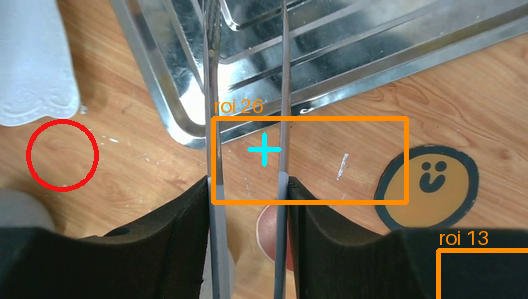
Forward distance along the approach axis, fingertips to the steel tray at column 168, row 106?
Around 102 millimeters.
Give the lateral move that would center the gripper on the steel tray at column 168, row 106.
Left 78 millimeters.
